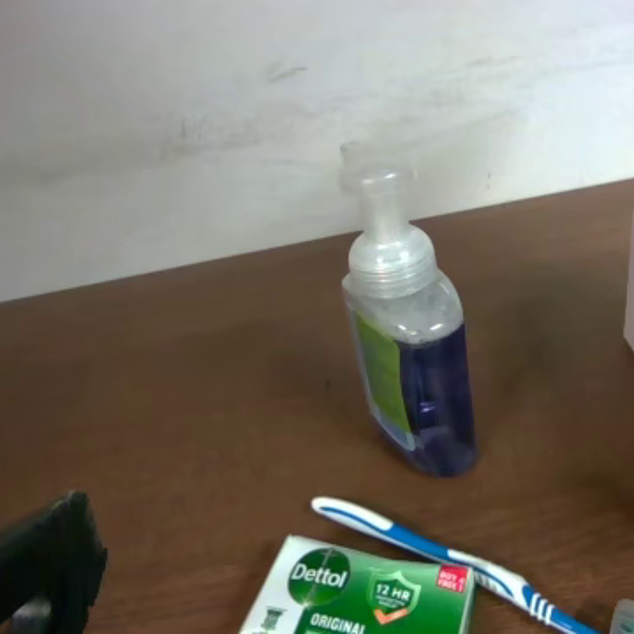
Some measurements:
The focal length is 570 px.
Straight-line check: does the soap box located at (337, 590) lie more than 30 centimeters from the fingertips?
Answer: No
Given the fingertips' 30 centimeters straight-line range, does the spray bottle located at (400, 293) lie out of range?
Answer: No
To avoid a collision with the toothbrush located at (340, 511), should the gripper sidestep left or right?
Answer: right
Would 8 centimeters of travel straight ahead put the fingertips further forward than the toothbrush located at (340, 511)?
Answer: No
